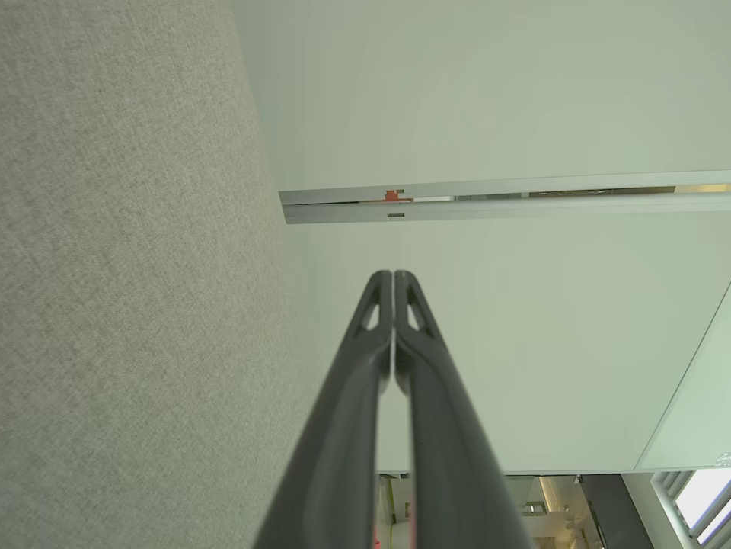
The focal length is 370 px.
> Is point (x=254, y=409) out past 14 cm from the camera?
yes
